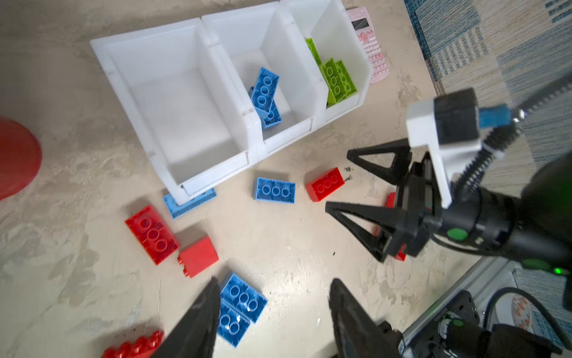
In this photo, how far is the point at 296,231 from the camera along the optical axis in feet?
1.10

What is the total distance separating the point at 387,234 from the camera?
0.642ft

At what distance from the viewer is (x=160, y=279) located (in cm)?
26.2

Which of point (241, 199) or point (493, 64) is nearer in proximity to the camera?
point (241, 199)

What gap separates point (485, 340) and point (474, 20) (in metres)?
0.63

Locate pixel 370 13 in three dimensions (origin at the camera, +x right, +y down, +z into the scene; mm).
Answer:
(231, -358, 480)

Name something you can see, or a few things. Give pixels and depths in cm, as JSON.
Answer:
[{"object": "containers", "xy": [213, 169], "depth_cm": 26.1}]

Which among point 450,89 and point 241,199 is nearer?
point 241,199

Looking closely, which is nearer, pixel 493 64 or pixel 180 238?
pixel 180 238

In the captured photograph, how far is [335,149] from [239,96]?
21.7cm

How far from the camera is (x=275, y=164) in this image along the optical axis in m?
0.34

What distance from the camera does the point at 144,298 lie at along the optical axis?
253 millimetres

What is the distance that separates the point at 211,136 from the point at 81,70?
0.18m

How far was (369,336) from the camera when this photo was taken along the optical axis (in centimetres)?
6.1

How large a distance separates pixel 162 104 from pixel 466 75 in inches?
27.96

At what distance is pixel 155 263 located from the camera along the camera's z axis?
243mm

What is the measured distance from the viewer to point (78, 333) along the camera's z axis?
22.8 cm

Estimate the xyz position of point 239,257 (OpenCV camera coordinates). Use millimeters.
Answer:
(-52, 118, 299)
